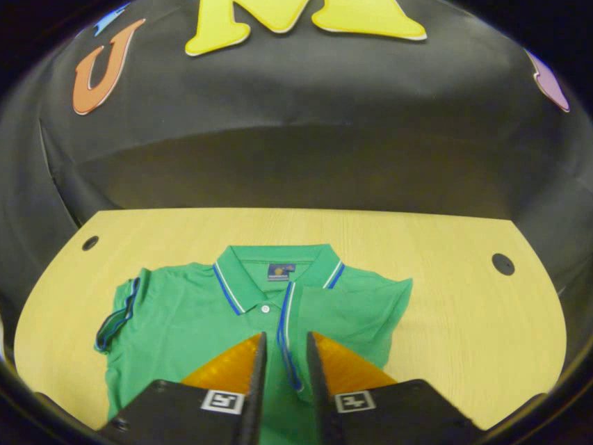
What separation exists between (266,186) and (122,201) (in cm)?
41.2

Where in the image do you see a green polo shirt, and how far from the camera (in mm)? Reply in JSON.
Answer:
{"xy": [190, 324], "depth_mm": 213}

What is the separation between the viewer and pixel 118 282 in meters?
0.262

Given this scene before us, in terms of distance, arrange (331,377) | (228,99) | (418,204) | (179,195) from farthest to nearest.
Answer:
1. (179,195)
2. (418,204)
3. (228,99)
4. (331,377)

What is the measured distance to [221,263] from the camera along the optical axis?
0.290 meters

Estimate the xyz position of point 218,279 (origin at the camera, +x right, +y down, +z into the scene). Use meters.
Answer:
(-0.102, 0.084, 0.271)

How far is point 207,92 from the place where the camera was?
10.00 inches

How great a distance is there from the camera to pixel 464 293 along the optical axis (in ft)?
0.751

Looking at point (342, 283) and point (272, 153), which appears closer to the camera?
point (342, 283)

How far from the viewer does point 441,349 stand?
0.168 meters

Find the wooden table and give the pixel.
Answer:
[467,332]

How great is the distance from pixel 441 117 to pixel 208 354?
1.419ft

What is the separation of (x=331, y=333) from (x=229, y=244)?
0.712ft

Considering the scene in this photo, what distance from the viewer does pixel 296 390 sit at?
0.495 ft

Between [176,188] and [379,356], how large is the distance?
45.5cm

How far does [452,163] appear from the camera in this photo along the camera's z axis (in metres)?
0.276

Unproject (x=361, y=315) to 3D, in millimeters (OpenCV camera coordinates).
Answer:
(74, 115, 219)

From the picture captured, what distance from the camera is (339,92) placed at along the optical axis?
0.757 feet

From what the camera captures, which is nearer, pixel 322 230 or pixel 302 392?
pixel 302 392
